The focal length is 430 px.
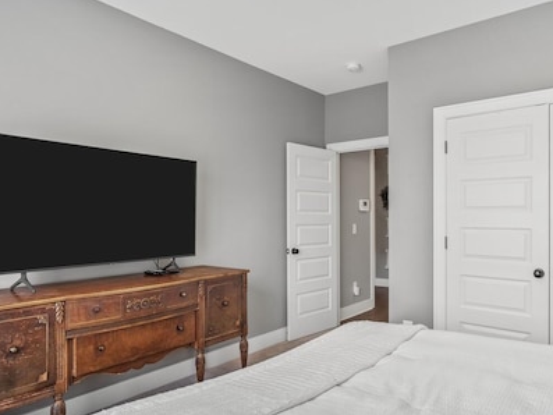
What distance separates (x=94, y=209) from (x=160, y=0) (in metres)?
1.43

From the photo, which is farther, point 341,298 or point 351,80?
point 341,298

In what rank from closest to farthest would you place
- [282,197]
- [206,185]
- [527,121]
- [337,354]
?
[337,354], [527,121], [206,185], [282,197]

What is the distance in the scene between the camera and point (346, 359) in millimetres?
1668

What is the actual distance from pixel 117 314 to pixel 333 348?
138cm

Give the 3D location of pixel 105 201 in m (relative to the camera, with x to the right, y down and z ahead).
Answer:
(-1.06, -0.04, 2.86)

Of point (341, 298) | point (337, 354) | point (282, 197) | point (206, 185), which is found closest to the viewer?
point (337, 354)

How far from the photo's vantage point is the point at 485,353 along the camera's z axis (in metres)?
1.74

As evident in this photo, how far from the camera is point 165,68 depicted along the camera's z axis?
3.47 m

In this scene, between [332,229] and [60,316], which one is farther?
[332,229]

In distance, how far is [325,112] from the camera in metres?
4.99

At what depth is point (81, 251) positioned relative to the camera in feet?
8.91

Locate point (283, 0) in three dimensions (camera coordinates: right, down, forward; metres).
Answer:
(0.06, -1.36, 2.87)

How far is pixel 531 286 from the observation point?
2.79 metres

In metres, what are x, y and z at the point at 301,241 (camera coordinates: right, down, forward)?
(0.28, 0.36, 4.49)

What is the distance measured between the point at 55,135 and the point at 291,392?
2304 mm

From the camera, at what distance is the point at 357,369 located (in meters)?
1.58

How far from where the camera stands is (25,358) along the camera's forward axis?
2254 mm

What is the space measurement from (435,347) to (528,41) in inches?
90.9

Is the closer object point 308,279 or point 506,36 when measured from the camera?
point 506,36

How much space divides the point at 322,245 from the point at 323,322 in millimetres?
856

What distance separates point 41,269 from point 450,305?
2.71m

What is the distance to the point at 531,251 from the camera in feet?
9.17
